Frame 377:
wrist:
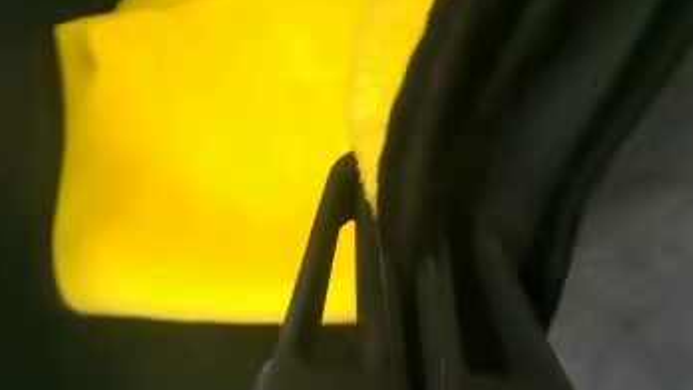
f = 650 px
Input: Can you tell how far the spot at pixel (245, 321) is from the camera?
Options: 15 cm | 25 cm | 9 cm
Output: 25 cm
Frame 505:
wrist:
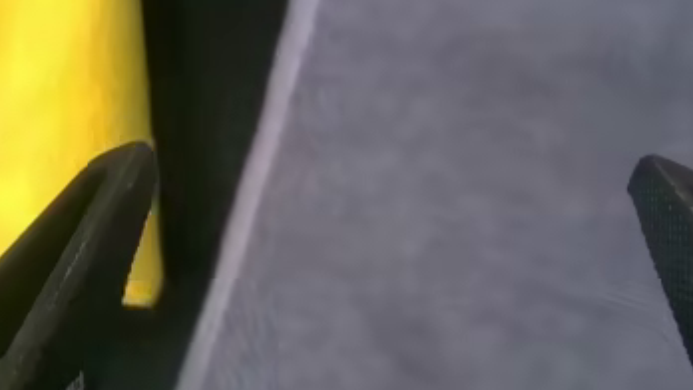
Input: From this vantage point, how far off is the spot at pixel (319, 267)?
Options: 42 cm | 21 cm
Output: 21 cm
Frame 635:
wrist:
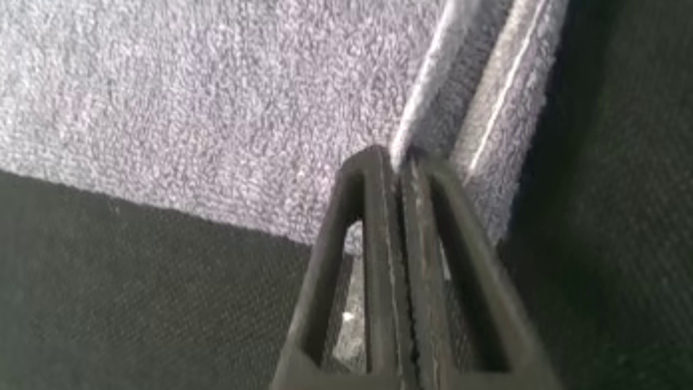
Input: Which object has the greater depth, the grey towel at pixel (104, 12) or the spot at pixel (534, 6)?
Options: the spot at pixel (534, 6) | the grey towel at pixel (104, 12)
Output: the grey towel at pixel (104, 12)
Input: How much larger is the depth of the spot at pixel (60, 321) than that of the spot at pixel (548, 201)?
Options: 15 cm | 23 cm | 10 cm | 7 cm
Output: 7 cm
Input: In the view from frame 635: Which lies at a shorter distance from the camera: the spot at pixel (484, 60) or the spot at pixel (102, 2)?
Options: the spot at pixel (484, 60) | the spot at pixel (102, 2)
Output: the spot at pixel (484, 60)
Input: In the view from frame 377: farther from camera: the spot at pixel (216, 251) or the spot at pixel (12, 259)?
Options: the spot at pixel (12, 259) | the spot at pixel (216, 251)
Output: the spot at pixel (12, 259)
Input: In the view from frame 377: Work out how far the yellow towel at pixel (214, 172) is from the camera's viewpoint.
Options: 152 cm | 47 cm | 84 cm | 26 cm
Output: 26 cm
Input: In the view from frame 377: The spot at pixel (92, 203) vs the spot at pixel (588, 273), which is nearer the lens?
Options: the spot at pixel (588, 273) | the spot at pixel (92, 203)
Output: the spot at pixel (588, 273)
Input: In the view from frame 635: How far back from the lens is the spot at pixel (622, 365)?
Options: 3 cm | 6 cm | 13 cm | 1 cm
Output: 13 cm
